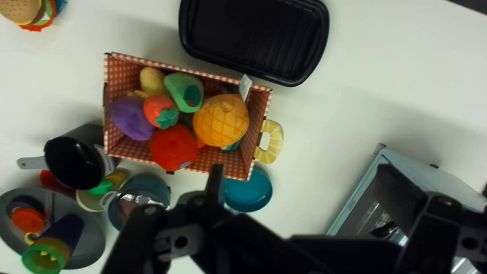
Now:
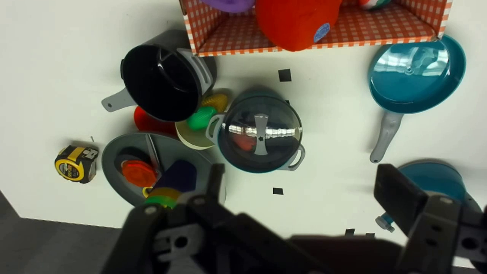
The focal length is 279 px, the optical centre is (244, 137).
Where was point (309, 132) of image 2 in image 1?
hidden
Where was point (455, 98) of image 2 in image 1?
[271, 206]
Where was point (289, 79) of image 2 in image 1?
[172, 173]
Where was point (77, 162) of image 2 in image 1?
out of view
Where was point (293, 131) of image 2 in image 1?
hidden
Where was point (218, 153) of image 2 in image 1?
[106, 217]
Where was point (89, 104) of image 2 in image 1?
[0, 154]
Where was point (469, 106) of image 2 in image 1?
[278, 213]
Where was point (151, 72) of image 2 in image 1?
[69, 147]
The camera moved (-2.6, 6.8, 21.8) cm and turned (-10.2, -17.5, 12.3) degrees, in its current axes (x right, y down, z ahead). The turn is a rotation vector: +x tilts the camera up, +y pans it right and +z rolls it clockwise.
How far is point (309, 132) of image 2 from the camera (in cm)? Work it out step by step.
Match in image 1: hidden, so can't triangulate
Depth by eye: about 48.4 cm
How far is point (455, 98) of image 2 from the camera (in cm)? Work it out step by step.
Match in image 1: (271, 206)
Lens distortion: small
Corrected for the turn = (271, 206) rotated by (10.2, 17.5, -12.3) degrees = (370, 141)
Parallax in x = 370 - 455 = -85 px
Pixels from centre = 370 - 244 = 126 px
Depth = (focal length * move right - pixels from centre * move ahead) / parallax = (279 * (-2.6) - 126 * 21.8) / (-85) = (-725.4 - 2746.8) / (-85) = -3472.2 / (-85) = 40.8 cm
